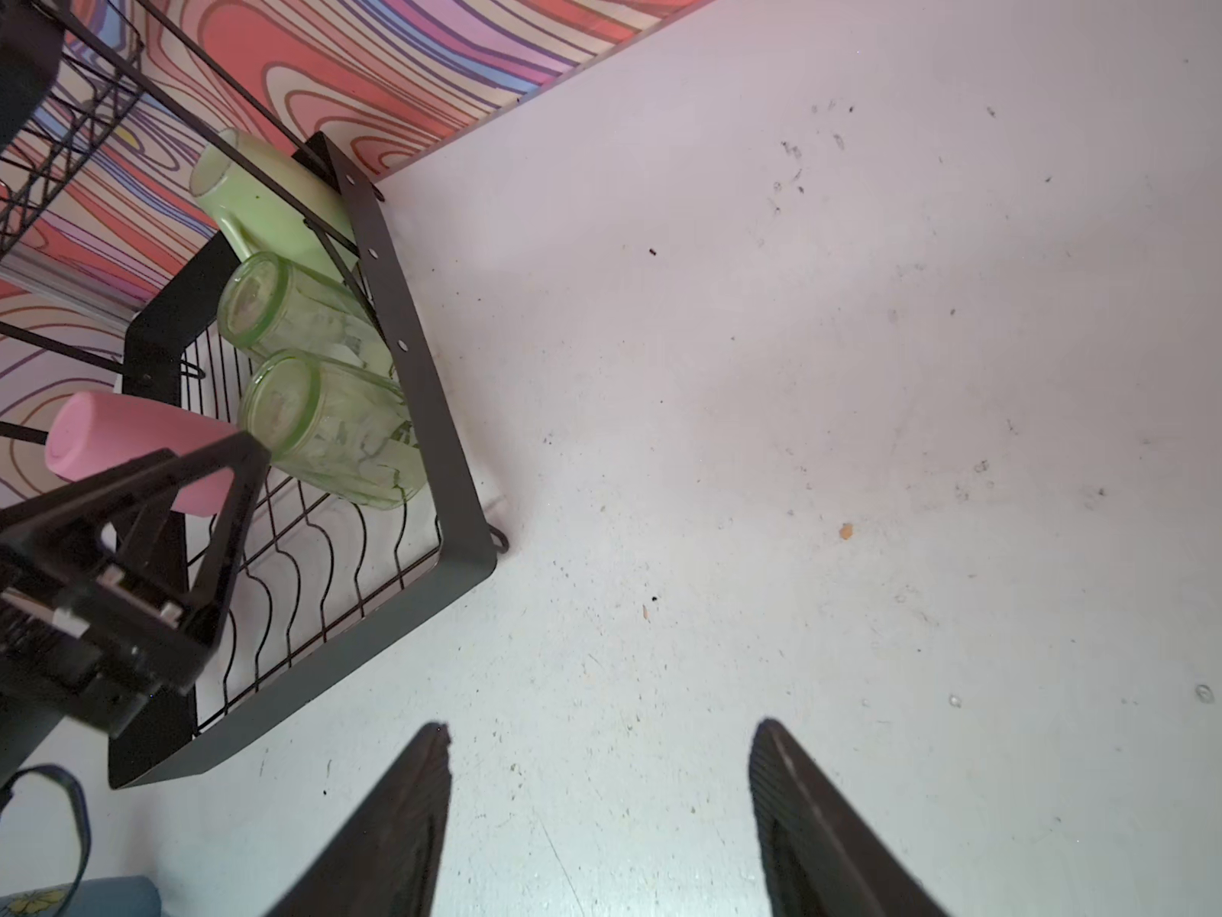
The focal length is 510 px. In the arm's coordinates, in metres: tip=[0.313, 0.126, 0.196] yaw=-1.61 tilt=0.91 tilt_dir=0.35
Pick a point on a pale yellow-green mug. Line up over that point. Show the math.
Pale yellow-green mug: at (243, 199)
Spot straight below the gripper: (748, 694)
Offset right in the image ≈ -0.304 m
Offset up in the image ≈ 0.311 m
Image right, in the arm's axes = (cos(yaw), sin(yaw)) = (cos(-1.61), sin(-1.61)) = (-0.039, -0.999)
Image up, in the arm's axes = (-sin(yaw), cos(yaw)) = (0.999, -0.039)
Move = offset right × image right + offset up × image up = -0.304 × (-0.039, -0.999) + 0.311 × (0.999, -0.039) = (0.323, 0.292) m
Goal = tip + move = (0.313, 0.126) + (0.323, 0.292) = (0.636, 0.418) m
Length of the move = √(0.323² + 0.292²) = 0.435 m
Already lined up (within 0.02 m)? 0.435 ≥ 0.02, so no
